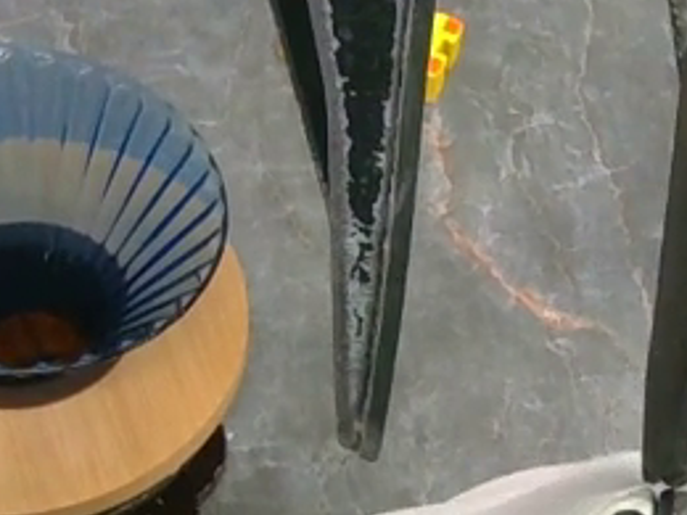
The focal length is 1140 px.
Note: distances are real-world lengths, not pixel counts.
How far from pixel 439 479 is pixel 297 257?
0.11m

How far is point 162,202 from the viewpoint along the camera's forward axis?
337 mm

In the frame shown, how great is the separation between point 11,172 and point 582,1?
313 mm

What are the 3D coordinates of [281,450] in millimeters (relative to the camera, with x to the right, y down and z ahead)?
(-21, 71, 434)

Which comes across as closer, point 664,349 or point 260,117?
point 664,349

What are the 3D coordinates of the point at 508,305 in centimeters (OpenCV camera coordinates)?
(6.7, 1.9, 47.2)

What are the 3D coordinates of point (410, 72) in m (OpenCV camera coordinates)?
(0.007, -0.018, 0.115)

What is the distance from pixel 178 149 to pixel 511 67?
0.25 m

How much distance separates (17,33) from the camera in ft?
1.74

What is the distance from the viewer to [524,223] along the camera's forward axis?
493 millimetres

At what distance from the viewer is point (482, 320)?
0.47 m

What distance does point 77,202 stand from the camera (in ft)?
1.17

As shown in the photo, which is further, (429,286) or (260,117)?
(260,117)

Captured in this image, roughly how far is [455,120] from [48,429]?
0.820 ft

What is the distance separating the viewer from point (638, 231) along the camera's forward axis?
494mm

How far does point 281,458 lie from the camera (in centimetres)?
43.3

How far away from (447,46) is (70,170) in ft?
0.73

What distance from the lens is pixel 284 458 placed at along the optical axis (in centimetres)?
43.3

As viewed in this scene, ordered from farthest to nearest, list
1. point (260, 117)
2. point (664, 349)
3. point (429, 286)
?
point (260, 117)
point (429, 286)
point (664, 349)

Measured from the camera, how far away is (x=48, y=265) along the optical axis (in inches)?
14.51

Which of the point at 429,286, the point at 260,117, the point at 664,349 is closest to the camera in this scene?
the point at 664,349

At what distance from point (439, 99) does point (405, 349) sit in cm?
12.8
